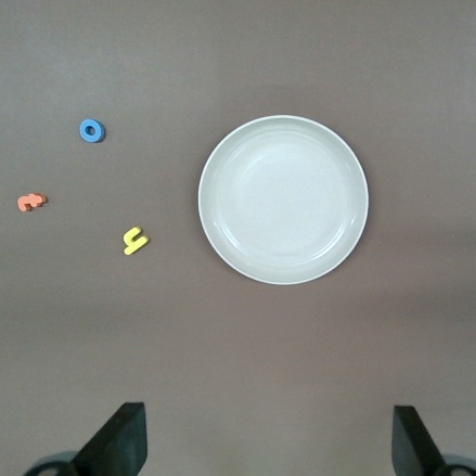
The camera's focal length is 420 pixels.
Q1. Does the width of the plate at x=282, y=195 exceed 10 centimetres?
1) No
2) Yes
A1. 2

